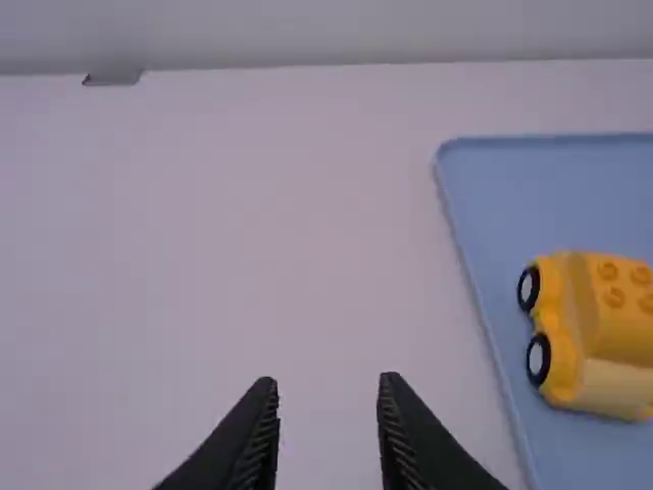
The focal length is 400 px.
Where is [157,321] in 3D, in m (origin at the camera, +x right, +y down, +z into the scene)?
(-0.114, 0.048, 0.267)

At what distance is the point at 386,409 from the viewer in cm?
8.1

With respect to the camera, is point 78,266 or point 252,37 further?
point 252,37

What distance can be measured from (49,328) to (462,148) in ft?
1.185

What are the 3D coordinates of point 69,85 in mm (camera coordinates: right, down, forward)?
(-303, -194, 466)

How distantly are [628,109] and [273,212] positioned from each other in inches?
15.13

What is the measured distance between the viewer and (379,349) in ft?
0.825

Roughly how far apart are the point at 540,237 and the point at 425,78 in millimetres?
252

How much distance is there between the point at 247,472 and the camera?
6.2 cm

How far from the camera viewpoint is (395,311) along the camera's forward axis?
0.268 m

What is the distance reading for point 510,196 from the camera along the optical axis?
13.16 inches

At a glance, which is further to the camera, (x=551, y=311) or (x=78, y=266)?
(x=78, y=266)

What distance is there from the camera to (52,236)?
316 millimetres

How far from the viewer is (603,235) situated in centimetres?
30.6

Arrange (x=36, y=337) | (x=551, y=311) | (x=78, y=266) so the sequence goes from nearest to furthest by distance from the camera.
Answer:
(x=551, y=311) < (x=36, y=337) < (x=78, y=266)

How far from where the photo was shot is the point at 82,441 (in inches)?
8.67

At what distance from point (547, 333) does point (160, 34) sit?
0.509m
